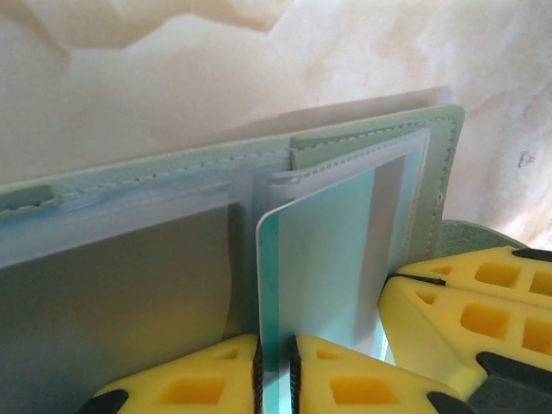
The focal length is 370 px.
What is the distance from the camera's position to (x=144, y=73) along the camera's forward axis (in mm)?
60

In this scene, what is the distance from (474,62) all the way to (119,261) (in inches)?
4.32

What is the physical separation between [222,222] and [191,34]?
3.5cm

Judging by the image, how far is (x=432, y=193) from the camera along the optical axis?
0.115m

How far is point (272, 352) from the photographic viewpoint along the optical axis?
87 millimetres

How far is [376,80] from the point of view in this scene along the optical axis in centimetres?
9.0

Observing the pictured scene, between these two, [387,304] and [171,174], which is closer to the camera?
[171,174]

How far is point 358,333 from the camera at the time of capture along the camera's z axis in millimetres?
115

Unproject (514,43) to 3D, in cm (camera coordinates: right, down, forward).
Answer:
(7.5, -5.2, 11.8)

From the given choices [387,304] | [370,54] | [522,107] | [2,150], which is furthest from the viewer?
[522,107]

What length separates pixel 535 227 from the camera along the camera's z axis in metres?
0.195

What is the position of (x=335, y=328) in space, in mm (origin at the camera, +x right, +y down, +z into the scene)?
(17, 34, 104)

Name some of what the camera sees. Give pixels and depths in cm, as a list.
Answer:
- teal card (322, 260): 9.0 cm
- card holder (167, 175): 6.6 cm

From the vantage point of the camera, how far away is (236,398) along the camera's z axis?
2.41 inches

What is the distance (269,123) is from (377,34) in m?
0.034

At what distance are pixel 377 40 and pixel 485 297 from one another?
0.070 meters

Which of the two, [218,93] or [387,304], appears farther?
[387,304]

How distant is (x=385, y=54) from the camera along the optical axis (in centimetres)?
8.8
